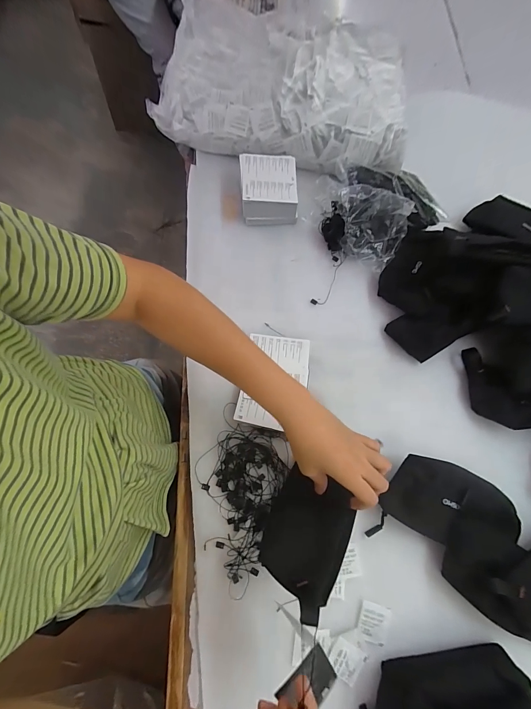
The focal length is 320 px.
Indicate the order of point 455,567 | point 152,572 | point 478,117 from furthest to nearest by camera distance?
point 478,117 → point 152,572 → point 455,567

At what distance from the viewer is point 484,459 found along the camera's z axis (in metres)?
0.467

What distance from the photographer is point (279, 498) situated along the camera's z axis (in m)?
0.410

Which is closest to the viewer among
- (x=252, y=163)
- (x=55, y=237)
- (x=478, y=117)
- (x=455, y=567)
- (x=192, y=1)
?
(x=55, y=237)

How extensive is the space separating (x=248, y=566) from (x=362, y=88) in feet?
2.507

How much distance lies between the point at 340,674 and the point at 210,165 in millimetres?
802

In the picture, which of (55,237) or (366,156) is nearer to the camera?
(55,237)

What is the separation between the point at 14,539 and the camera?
0.725 ft

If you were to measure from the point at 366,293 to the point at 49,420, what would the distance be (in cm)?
48.1

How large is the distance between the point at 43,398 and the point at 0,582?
0.133m

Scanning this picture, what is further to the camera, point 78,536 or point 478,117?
point 478,117

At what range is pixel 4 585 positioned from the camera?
0.209 meters

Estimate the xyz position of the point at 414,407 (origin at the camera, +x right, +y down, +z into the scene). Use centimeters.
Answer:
(22.3, 8.6, 48.4)

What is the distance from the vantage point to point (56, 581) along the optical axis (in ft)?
0.861

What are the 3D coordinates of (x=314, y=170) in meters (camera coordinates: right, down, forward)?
(0.087, -0.326, 0.635)

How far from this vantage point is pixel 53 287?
25.0cm

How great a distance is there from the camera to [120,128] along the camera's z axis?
1.722m

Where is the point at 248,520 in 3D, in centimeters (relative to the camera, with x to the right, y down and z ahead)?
(-2.2, 21.8, 39.6)

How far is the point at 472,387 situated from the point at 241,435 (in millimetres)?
364

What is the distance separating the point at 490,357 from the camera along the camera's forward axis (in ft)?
1.661

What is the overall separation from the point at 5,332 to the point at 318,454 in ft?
0.967

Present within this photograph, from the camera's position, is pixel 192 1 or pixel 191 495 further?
pixel 192 1

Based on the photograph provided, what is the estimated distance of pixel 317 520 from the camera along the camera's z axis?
373 millimetres
